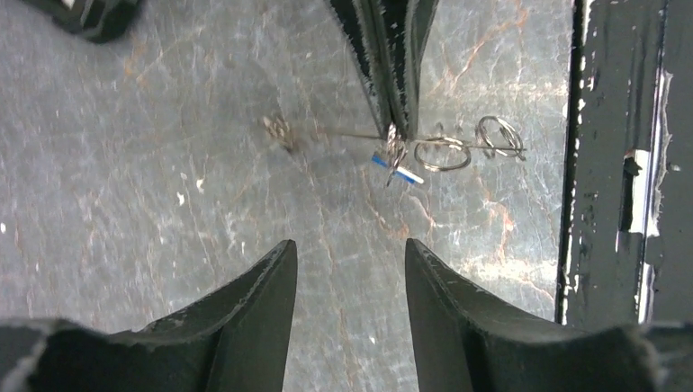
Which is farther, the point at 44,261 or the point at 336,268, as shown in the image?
the point at 44,261

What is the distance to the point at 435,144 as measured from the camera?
34.1 cm

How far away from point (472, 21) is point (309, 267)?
26.2 centimetres

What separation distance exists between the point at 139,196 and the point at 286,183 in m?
0.150

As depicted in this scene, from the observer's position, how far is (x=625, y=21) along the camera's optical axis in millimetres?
312

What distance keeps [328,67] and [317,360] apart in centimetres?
27.3

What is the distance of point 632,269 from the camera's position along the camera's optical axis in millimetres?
323

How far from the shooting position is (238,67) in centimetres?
36.2

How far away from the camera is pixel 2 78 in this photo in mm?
398

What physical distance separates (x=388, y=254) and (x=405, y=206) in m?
0.047

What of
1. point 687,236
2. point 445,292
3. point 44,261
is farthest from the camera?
point 44,261

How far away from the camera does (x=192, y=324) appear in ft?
0.246

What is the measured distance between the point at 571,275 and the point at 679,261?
0.085 meters

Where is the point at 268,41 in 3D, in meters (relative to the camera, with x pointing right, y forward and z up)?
(-0.071, 0.356, 0.141)

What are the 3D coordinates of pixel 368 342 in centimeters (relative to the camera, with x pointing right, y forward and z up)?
(2.1, 36.2, -13.7)

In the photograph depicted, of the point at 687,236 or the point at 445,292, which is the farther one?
the point at 687,236

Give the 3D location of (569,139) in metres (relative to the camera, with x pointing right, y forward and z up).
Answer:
(0.192, 0.330, 0.048)

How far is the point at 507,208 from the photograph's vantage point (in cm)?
33.6

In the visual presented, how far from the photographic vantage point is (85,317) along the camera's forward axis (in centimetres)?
40.3

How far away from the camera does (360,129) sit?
350 mm

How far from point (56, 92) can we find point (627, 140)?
531 millimetres

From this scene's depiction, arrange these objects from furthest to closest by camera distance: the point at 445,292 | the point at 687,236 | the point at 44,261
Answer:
1. the point at 44,261
2. the point at 687,236
3. the point at 445,292

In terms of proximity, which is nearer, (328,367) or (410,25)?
(410,25)
